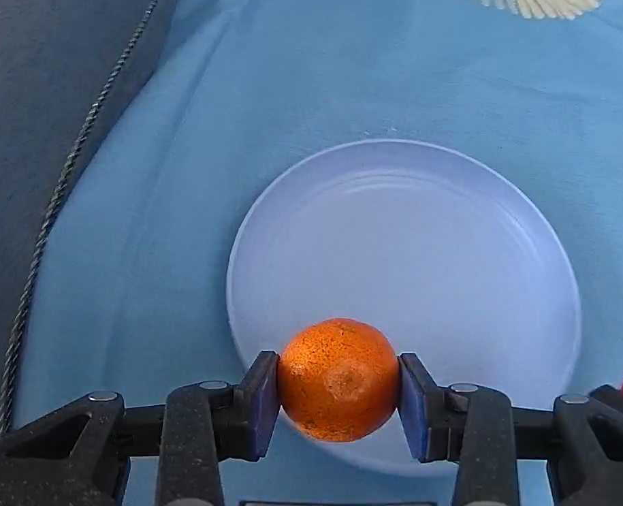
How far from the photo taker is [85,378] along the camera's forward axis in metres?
0.226

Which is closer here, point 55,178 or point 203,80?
point 55,178

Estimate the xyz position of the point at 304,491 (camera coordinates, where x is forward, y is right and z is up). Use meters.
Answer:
(0.223, -0.005, -0.114)

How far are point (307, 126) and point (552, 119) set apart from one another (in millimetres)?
191

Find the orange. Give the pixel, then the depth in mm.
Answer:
(339, 380), 124 mm

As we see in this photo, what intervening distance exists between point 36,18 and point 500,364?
1.013 feet

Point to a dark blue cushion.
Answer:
(16, 60)

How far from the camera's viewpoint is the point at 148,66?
0.338m

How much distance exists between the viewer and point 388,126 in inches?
13.06

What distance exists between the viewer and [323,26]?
0.374 m

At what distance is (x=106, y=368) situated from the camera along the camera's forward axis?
0.236 metres

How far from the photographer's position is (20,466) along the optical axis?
0.214 feet

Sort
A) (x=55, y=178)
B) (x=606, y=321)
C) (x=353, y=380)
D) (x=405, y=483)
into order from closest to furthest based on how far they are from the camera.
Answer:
(x=353, y=380), (x=405, y=483), (x=55, y=178), (x=606, y=321)

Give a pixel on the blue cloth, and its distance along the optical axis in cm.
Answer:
[424,73], 35.9 cm

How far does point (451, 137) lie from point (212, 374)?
0.219 m

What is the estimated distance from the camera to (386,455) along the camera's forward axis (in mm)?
222

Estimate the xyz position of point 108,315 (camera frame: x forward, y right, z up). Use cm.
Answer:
(24.8, -10.6, -3.3)

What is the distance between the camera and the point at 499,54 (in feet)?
1.240

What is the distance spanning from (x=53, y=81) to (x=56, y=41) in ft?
0.075

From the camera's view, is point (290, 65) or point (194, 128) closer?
point (194, 128)

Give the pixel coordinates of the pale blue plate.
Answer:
(404, 223)
